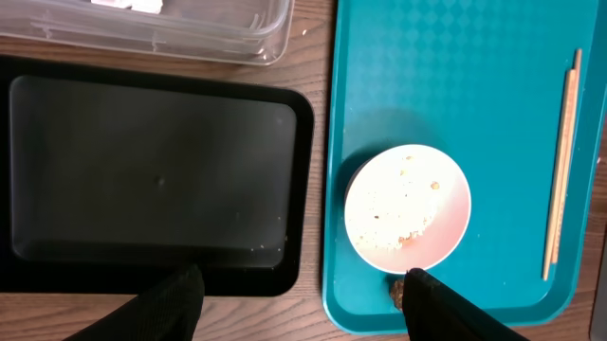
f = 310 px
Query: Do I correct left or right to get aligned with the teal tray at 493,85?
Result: Right
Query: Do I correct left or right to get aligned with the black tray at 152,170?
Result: Left
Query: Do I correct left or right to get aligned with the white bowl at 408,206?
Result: Right
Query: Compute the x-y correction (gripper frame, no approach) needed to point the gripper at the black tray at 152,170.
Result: Left 141 mm, down 53 mm
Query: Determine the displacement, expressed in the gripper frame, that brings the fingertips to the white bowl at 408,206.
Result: Right 105 mm, down 96 mm, forward 193 mm
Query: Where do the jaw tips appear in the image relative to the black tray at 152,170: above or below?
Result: Below
